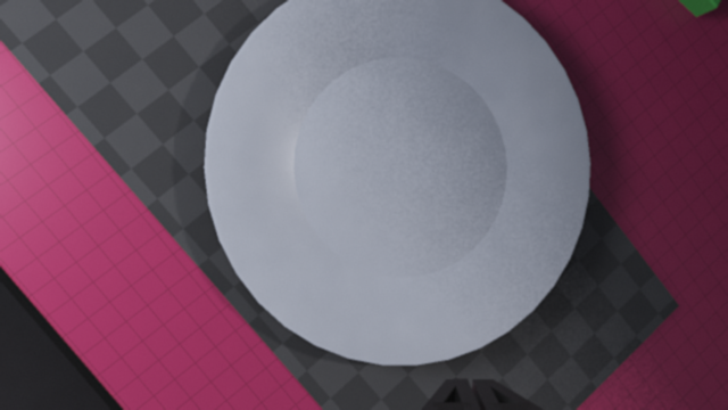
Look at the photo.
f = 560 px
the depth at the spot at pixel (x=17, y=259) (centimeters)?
32.5 cm
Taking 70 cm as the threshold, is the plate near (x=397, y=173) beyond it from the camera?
Nope
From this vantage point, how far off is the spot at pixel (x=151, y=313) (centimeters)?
33.8 cm
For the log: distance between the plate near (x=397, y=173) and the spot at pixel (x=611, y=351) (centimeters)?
19.9 cm
